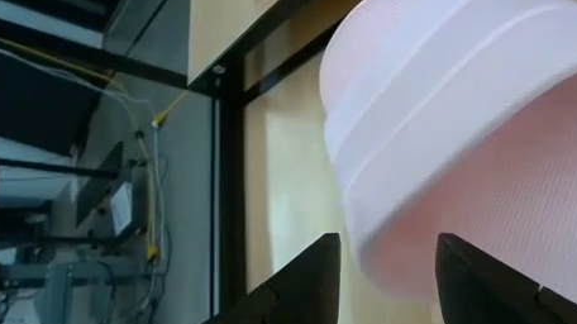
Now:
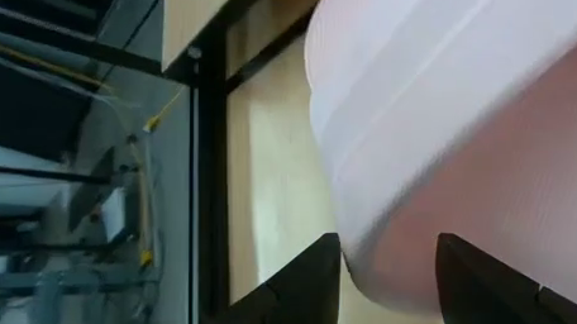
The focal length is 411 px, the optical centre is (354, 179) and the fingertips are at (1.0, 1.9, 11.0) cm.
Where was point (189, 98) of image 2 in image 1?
[210, 108]
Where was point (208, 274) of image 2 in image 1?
[228, 265]
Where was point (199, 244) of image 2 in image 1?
[220, 240]
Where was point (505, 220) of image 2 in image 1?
[499, 221]
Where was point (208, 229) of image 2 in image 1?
[228, 227]
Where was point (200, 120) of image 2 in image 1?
[221, 129]
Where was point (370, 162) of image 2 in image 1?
[376, 180]
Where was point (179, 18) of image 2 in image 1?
[204, 37]
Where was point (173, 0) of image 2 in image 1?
[199, 22]
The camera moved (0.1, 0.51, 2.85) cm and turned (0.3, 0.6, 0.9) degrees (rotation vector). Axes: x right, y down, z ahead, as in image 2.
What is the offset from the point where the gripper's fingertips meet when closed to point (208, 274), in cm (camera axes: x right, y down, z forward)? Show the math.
Match in image 1: (228, 265)
Lens distortion: small
Without the rotation = (228, 265) rotated by (-0.3, -0.6, -0.9) degrees = (225, 270)
Parallax in x = 225 − 208 = 17 px
Pixels from centre = 225 − 354 = -129 px
Depth = (focal length × move right − pixels from centre × move ahead) ÷ parallax = (411 × 0.1 − (-129) × 2.85) ÷ 17 = (41.1 − (-367.65)) ÷ 17 = 408.75 ÷ 17 = 24.0 cm
Right of the camera = (x − centre x) × depth ÷ focal length = (208 − 354) × 24.0 ÷ 411 = -8.5 cm
Down from the camera = (y − centre y) × depth ÷ focal length = (274 − 179) × 24.0 ÷ 411 = 5.5 cm
From the fingertips = (right, down, depth) − fingertips = (-8.5, 5.5, 24.0) − (1.0, 1.9, 11.0) = (-9.5, 3.6, 13.0) cm
Would the fingertips close on that exact spot? no
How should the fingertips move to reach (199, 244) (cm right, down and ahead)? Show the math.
Match in image 1: (220, 240)
Lens distortion: small
Without the rotation = (220, 240) rotated by (-0.3, -0.6, -0.9) degrees = (216, 245)
Parallax in x = 216 − 199 = 17 px
Pixels from centre = 216 − 354 = -138 px
Depth = (focal length × move right − pixels from centre × move ahead) ÷ parallax = (411 × 0.1 − (-138) × 2.85) ÷ 17 = (41.1 − (-393.3)) ÷ 17 = 434.4 ÷ 17 = 25.6 cm
Right of the camera = (x − centre x) × depth ÷ focal length = (199 − 354) × 25.6 ÷ 411 = -9.7 cm
Down from the camera = (y − centre y) × depth ÷ focal length = (244 − 179) × 25.6 ÷ 411 = 4.0 cm
From the fingertips = (right, down, depth) − fingertips = (-9.7, 4.0, 25.6) − (1.0, 1.9, 11.0) = (-10.7, 2.1, 14.6) cm
Would the fingertips close on that exact spot? no
